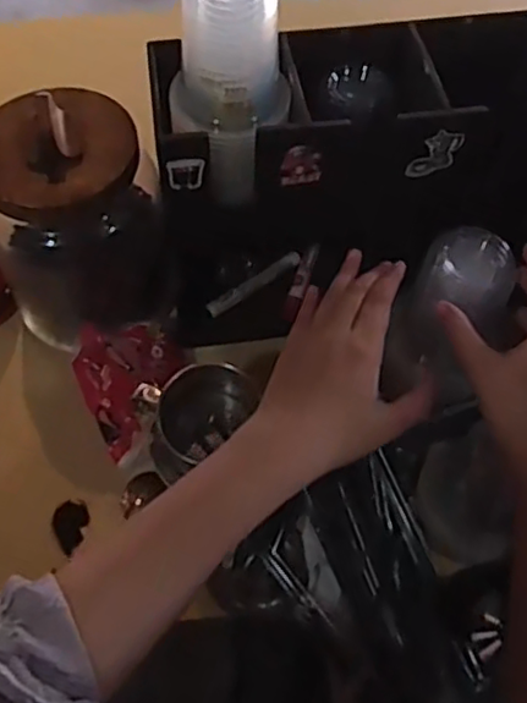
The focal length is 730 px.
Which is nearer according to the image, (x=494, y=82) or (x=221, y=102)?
(x=221, y=102)

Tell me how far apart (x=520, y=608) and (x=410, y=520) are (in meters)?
0.146

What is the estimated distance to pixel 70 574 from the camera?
46.1cm

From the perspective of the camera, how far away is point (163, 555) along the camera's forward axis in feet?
1.447

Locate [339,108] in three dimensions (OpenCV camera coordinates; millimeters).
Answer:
(61, -196, 563)

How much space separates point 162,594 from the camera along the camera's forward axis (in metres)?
0.441

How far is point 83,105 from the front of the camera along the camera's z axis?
54.9 centimetres

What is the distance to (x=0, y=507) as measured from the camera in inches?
24.78

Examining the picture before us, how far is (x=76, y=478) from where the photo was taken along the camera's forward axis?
0.635 metres

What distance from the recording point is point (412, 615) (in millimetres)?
577

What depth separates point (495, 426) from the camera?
0.466 meters

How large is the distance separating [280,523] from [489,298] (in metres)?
0.241

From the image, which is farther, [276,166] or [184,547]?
[276,166]

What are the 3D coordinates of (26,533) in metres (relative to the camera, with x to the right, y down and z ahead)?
(-0.192, 0.142, 0.620)

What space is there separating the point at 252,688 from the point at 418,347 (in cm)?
27.8

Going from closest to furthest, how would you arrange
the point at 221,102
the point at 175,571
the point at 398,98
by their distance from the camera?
the point at 175,571, the point at 221,102, the point at 398,98

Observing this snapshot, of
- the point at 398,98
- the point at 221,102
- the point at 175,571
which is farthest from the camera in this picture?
the point at 398,98

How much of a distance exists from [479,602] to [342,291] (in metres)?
0.260

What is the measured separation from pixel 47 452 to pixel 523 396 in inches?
15.65

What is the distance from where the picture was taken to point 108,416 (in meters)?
0.640

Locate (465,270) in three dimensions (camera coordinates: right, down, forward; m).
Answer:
(0.142, -0.059, 0.514)

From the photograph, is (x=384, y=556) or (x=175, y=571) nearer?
(x=175, y=571)

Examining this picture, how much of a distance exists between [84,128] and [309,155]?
171 mm
